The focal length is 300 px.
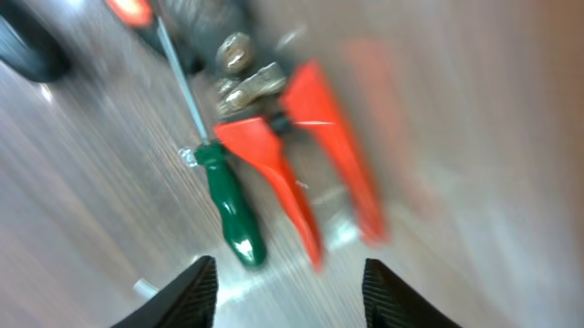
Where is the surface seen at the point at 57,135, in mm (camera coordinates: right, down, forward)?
(-116, -14, 147)

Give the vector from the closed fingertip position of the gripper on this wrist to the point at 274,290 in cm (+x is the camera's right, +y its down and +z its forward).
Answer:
(-0.9, 4.4, 8.8)

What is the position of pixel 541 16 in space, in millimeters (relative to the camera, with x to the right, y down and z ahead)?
(122, -71, 142)

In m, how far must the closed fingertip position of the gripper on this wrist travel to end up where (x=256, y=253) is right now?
0.063

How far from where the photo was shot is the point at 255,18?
0.446 ft

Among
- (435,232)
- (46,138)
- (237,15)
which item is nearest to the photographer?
(237,15)

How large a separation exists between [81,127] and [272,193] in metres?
0.102

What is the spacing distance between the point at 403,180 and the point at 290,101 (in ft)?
0.276

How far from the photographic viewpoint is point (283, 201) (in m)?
0.140

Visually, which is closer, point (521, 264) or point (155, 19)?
point (155, 19)

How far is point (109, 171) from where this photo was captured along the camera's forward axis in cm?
15.4

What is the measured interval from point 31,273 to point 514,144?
284 mm

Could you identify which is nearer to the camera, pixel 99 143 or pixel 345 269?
pixel 99 143

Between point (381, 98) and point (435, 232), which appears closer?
point (381, 98)

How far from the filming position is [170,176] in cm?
15.7

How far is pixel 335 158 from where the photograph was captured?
135mm

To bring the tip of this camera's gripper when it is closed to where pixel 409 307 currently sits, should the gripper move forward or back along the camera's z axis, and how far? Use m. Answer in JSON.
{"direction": "back", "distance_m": 0.032}

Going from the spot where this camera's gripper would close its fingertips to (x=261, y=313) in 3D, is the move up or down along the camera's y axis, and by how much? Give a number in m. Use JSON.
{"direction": "down", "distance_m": 0.062}

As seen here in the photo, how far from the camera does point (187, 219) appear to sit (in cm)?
16.5

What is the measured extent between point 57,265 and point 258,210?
12.1cm

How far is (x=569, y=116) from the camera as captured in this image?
0.159 metres

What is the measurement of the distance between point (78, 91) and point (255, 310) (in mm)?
158

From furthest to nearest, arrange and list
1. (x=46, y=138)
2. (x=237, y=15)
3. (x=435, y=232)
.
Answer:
(x=435, y=232) > (x=46, y=138) > (x=237, y=15)

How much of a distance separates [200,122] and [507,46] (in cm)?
15.8

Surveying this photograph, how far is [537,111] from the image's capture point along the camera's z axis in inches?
6.19

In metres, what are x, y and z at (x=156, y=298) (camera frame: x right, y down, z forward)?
(-0.030, 0.030, 0.065)

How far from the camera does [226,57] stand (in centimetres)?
11.8
